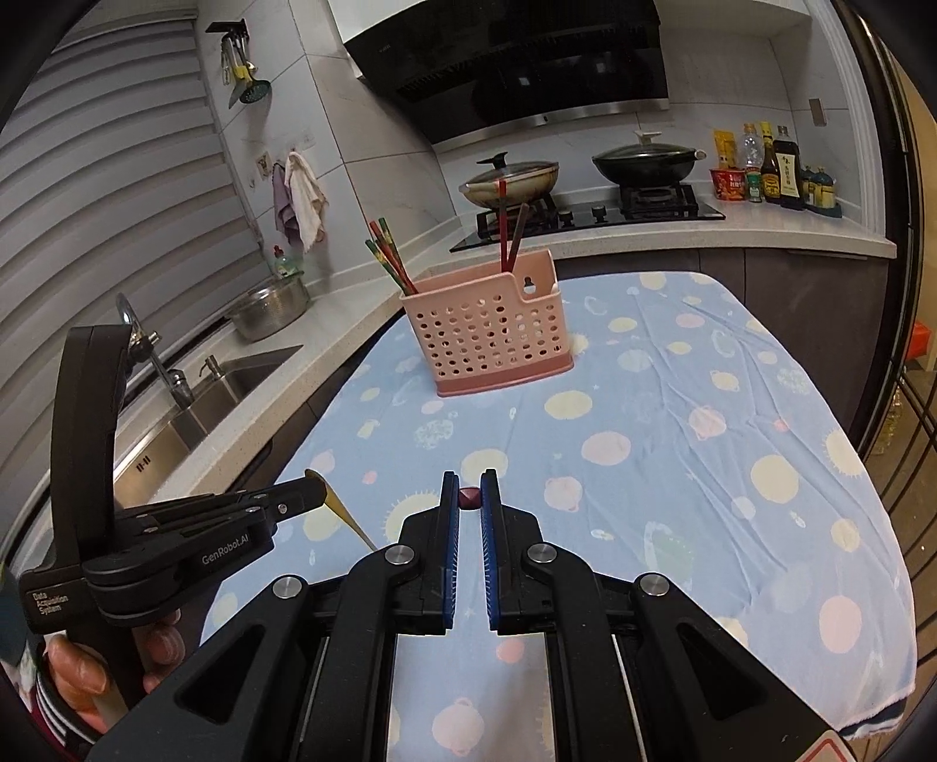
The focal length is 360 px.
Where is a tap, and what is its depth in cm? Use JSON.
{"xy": [177, 382], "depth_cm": 69.6}
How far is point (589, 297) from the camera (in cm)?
59.9
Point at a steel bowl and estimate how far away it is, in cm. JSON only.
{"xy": [274, 302], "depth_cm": 85.6}
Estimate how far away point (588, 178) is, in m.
1.10
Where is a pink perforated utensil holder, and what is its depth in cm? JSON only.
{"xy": [486, 326], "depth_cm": 42.1}
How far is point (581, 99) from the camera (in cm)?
86.1
